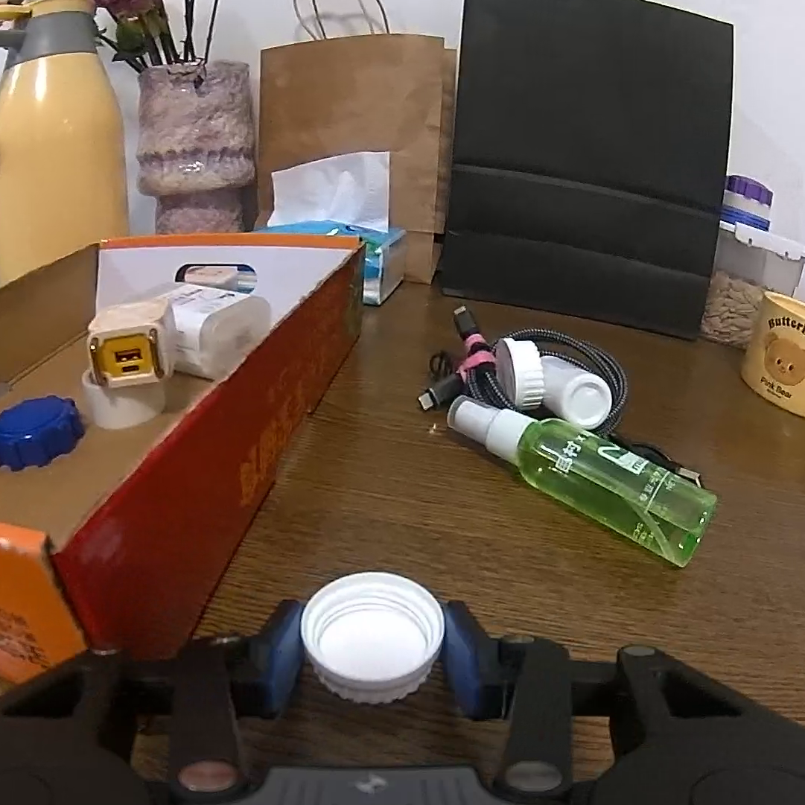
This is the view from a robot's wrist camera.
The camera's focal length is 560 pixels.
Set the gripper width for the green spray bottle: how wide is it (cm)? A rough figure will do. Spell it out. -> Three centimetres
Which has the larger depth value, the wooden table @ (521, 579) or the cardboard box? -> The wooden table
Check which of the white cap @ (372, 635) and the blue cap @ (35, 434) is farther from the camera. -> The blue cap
